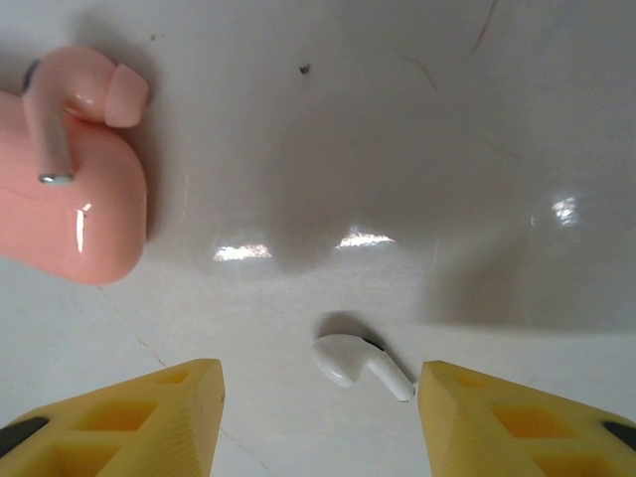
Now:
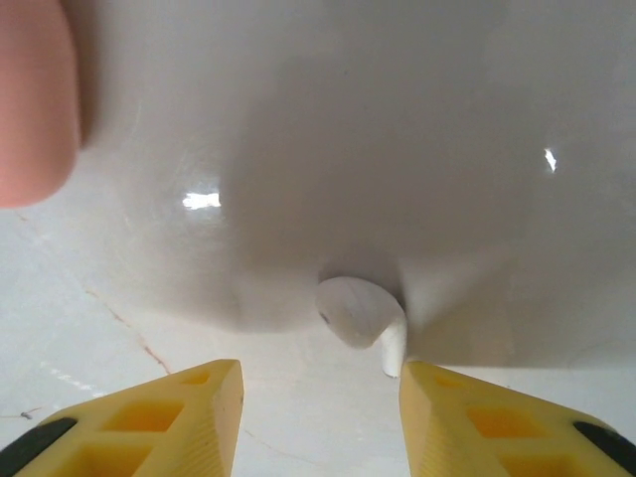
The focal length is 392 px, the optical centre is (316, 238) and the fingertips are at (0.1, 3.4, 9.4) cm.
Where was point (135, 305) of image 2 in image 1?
[174, 351]
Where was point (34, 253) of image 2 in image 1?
[104, 312]
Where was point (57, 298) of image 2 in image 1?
[117, 346]
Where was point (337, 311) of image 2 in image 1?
[328, 355]
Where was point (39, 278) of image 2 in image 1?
[105, 330]
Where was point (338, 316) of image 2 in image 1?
[329, 359]
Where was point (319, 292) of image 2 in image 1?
[315, 344]
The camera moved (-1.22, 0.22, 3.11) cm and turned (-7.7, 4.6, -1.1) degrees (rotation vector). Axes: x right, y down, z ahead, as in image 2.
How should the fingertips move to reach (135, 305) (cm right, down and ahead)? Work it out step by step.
Match in image 1: (174, 351)
Lens distortion: small, but the parallax is too slight for a reliable depth
Depth by eye ≈ 10.4 cm
Right of the camera = (x - centre x) * depth / focal length = (135 - 316) * 10.4 / 392 = -4.8 cm
Down from the camera = (y - centre y) * depth / focal length = (305 - 238) * 10.4 / 392 = 1.8 cm
Offset = (right, down, depth) - fingertips = (-4.8, 1.8, 10.4) - (0.1, 3.4, 9.4) = (-4.9, -1.6, 1.0) cm
Would closing now pinch that exact spot? no
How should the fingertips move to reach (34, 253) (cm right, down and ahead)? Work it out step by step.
Match in image 1: (104, 312)
Lens distortion: small
With the camera's turn undone = (104, 312) rotated by (7.7, -4.6, 1.1) degrees = (64, 256)
Disparity in x = 64 - 34 = 30 px
Pixels from centre = 64 - 316 = -252 px
Depth = (focal length * move right - pixels from centre * move ahead) / disparity = (392 * (-1.22) - (-252) * 3.11) / 30 = (-478.24 - (-783.72)) / 30 = 305.48 / 30 = 10.2 cm
Right of the camera = (x - centre x) * depth / focal length = (34 - 316) * 10.2 / 392 = -7.3 cm
Down from the camera = (y - centre y) * depth / focal length = (253 - 238) * 10.2 / 392 = 0.4 cm
Offset = (right, down, depth) - fingertips = (-7.3, 0.4, 10.2) - (0.1, 3.4, 9.4) = (-7.4, -3.0, 0.8) cm
Would closing now pinch that exact spot? no
